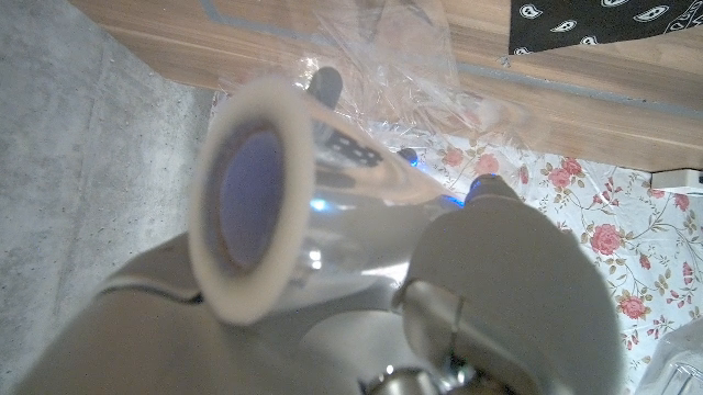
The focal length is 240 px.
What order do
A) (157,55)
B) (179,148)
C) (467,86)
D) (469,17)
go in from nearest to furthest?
(469,17) < (467,86) < (157,55) < (179,148)

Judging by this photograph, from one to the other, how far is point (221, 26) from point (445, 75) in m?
0.35

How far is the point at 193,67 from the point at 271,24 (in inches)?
10.08

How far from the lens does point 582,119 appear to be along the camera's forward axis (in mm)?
470

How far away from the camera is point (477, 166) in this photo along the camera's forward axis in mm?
661

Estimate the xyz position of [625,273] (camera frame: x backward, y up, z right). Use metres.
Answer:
(-0.668, -0.172, 0.738)

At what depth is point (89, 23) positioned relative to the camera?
15.49 inches

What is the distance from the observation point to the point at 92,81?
41.1cm

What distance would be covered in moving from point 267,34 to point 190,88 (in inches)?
17.03

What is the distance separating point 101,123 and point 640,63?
0.83 m

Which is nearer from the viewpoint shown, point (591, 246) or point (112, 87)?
point (112, 87)

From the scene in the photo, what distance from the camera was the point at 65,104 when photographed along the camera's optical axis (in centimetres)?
37.7

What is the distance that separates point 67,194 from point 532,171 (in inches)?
39.02

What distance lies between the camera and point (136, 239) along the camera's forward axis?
0.55m

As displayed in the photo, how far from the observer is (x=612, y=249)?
669 mm

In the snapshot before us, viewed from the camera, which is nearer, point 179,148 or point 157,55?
point 157,55

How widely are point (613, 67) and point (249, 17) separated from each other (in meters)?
0.50

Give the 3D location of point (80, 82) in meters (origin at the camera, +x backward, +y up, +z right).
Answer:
(-0.394, 0.184, -0.444)

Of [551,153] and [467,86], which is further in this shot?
[551,153]

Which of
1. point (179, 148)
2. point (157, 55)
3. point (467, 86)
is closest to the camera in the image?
point (467, 86)

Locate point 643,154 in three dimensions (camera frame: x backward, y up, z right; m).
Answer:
(-0.583, 0.115, 0.687)

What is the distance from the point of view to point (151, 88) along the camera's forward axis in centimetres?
53.0

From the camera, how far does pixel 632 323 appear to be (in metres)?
0.66
